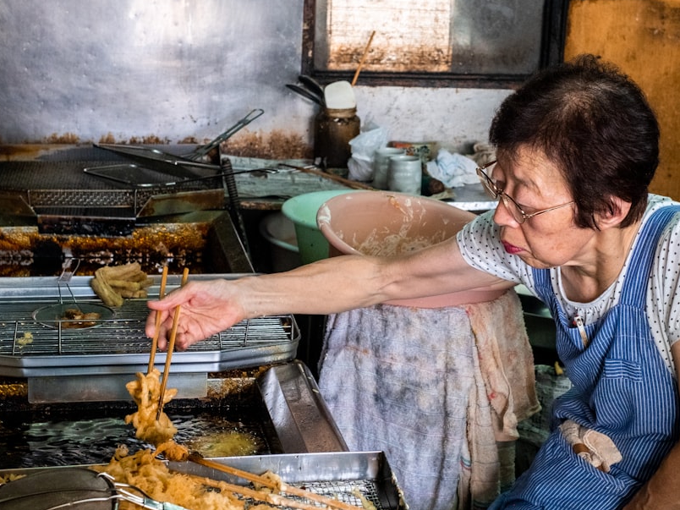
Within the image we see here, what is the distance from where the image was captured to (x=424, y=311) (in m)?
3.06

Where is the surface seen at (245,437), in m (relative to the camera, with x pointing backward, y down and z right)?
(-2.35, 0.54, -0.28)

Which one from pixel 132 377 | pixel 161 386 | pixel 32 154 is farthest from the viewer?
pixel 32 154

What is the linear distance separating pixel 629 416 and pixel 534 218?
755mm

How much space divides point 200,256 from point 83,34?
1.95 meters

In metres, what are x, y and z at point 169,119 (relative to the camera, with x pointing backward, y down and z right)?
(-5.17, -0.88, -1.11)

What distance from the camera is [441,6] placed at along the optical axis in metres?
5.30

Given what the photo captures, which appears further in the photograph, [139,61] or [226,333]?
[139,61]

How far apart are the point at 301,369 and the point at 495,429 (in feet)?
3.41

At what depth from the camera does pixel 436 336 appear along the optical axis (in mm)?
3070

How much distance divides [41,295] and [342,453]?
1.50 metres

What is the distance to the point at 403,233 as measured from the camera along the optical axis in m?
3.56

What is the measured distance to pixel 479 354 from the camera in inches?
122

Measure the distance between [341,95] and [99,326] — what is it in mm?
2868

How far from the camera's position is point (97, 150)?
4.90 meters

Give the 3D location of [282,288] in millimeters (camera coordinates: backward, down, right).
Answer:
(-2559, 109, -187)

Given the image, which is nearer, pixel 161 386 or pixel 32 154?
pixel 161 386

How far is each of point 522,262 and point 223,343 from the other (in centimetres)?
101

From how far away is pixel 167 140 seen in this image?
520 cm

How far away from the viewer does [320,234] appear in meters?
3.46

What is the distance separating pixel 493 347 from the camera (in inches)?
123

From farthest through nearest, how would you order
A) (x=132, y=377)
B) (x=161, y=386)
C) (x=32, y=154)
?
(x=32, y=154)
(x=132, y=377)
(x=161, y=386)

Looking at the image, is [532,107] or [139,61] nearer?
[532,107]
